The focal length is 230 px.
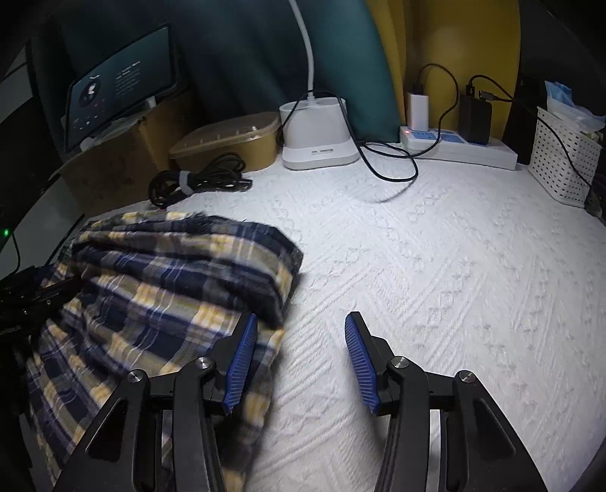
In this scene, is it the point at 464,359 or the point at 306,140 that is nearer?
the point at 464,359

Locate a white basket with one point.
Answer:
(561, 157)

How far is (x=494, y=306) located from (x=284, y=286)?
0.148 metres

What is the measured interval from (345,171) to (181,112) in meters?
0.289

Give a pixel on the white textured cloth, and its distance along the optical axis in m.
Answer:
[435, 265], 0.153 m

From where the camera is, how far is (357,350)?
3.74 inches

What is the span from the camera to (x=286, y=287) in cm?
13.9

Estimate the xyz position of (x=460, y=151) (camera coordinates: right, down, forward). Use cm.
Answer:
(21.7, -14.6, 23.7)

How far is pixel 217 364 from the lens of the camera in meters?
0.077

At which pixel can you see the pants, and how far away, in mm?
(170, 280), 122 mm

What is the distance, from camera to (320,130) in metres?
0.275

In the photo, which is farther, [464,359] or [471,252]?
[471,252]

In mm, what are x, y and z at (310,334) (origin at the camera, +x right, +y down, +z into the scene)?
(5, 46, 137)

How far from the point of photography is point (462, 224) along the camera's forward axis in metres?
0.176

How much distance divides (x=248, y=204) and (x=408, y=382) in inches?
8.87

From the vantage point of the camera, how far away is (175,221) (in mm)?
135

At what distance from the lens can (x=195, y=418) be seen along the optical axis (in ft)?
0.162

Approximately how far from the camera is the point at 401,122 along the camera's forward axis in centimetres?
27.8

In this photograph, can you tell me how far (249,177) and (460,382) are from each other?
29.7cm

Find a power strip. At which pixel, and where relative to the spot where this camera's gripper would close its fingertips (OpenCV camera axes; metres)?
(458, 148), offset (0.212, -0.187, 0.106)

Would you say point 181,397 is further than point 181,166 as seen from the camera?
No
